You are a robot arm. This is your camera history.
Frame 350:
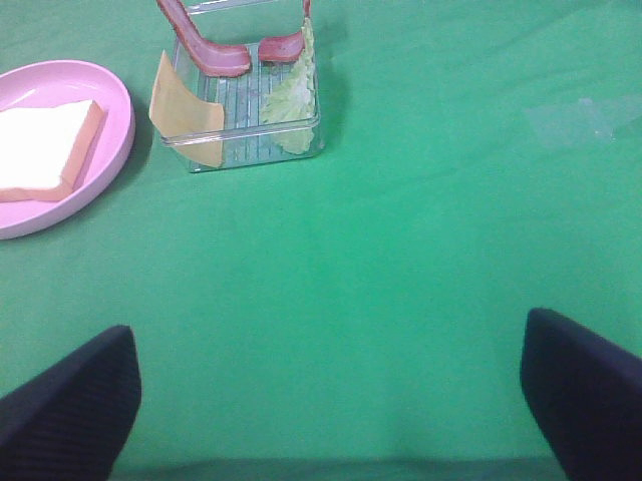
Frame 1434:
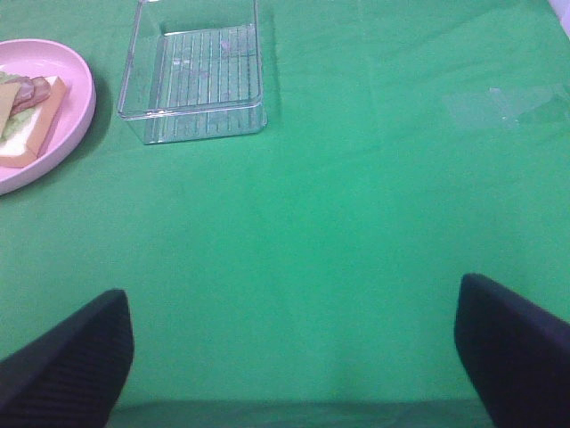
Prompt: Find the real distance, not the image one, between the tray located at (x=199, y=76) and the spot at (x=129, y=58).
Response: 7.6 cm

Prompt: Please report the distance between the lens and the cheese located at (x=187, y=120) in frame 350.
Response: 44.3 cm

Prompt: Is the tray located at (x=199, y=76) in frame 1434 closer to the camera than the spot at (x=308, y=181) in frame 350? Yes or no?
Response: No

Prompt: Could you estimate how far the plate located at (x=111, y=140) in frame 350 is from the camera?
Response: 47.2 cm

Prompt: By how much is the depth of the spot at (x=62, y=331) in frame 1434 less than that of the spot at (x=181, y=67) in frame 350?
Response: 39.0 cm

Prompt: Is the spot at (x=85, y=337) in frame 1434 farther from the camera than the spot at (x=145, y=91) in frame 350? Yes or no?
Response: No

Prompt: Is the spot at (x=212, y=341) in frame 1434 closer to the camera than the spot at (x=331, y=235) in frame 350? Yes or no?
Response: Yes

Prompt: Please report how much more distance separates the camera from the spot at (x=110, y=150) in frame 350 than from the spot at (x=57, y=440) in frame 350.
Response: 37.9 cm

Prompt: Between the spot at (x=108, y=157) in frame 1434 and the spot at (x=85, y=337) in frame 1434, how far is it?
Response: 37.0 cm

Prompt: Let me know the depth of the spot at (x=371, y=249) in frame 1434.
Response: 35.7 cm

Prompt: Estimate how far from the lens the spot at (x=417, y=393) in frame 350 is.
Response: 31.6 cm

